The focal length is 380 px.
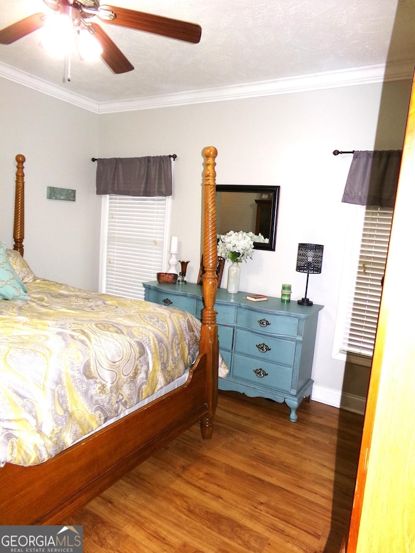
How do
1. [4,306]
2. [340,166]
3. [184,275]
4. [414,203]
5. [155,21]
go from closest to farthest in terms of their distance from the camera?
[414,203] → [155,21] → [4,306] → [340,166] → [184,275]

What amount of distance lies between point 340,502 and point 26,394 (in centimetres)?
169

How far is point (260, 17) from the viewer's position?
2277 mm

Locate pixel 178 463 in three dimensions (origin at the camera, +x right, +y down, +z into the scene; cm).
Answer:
(-17, 112, 225)

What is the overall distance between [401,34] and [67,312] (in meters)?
2.65

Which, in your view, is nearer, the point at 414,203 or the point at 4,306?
the point at 414,203

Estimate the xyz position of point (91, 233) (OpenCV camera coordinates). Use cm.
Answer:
(-134, -50, 435)

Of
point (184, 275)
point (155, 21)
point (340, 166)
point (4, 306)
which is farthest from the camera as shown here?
point (184, 275)

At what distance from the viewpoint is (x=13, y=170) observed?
3516 millimetres

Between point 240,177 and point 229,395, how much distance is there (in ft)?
6.43

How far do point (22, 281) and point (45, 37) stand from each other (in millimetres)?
1674

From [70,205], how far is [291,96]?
2.50 metres

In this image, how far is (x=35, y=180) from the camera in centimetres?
373

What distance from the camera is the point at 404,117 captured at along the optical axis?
108 inches

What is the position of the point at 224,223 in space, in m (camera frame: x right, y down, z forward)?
(0.16, -0.50, 3.55)

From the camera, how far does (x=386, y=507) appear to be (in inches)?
28.9

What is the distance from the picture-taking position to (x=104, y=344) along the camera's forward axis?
5.84 ft

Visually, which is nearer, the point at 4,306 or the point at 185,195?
the point at 4,306

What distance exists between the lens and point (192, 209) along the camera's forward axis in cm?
376

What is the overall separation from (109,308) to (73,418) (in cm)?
89

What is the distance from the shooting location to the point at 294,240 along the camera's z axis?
3260 millimetres

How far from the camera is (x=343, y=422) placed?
2.90 metres
